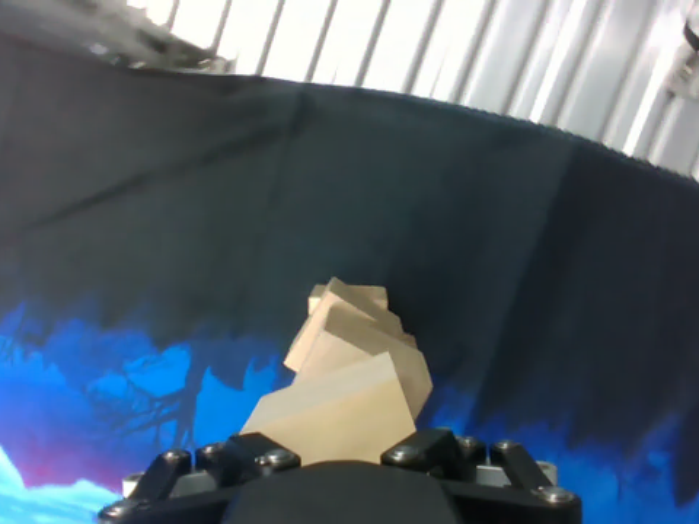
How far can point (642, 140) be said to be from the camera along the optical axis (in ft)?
1.736

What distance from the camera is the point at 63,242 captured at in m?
0.556

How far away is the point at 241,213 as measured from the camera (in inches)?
21.52

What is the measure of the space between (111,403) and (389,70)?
1.206 ft

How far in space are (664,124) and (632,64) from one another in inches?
2.14

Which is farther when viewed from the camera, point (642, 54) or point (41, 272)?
point (41, 272)

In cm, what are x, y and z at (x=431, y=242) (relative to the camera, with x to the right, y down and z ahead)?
(6.8, -1.6, 54.3)

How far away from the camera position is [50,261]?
1.833ft

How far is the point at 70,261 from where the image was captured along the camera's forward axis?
55.8 cm

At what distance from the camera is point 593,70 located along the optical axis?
1.719 ft

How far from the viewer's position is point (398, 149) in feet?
1.754

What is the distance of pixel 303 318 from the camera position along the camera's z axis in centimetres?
55.7

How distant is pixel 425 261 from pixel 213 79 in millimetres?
228

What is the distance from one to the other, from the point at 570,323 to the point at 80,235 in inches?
16.35

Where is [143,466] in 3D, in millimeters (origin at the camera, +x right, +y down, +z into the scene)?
(-179, 178, 578)

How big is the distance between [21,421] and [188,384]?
15.1cm

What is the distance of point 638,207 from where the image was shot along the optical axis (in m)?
0.533

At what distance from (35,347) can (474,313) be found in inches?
14.75

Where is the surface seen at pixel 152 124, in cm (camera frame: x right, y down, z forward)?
(-16.2, -11.3, 54.0)
